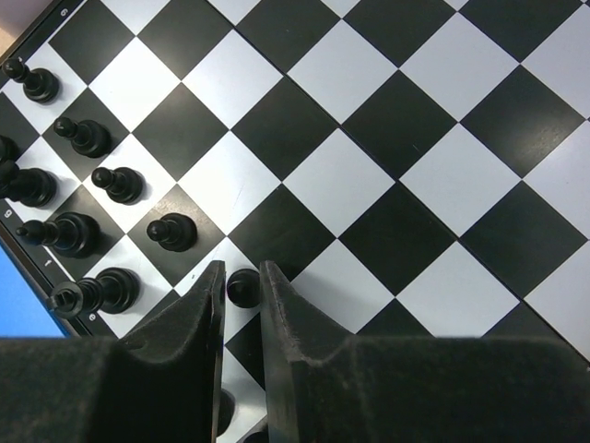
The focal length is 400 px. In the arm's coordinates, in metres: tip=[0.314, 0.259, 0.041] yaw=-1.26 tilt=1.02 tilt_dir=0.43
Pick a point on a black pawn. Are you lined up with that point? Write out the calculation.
Black pawn: pixel (39, 82)
Going straight down, the gripper lands at: (247, 269)
Gap right in the picture ≈ -0.092 m
Gap up in the picture ≈ 0.082 m
Picture right, in the arm's axes = (cos(yaw), sin(yaw)) = (cos(-1.26), sin(-1.26)) = (0.306, -0.952)
Picture up, in the arm's axes = (-sin(yaw), cos(yaw)) = (0.952, 0.306)
Move = gap right · picture right + gap up · picture up = -0.092 · (0.306, -0.952) + 0.082 · (0.952, 0.306) = (0.050, 0.113) m
New position = tip + move = (0.314, 0.259) + (0.050, 0.113) = (0.364, 0.372) m
Length of the move = √(0.050² + 0.113²) = 0.124 m
Lined up (within 0.02 m)? 0.124 ≥ 0.02, so no
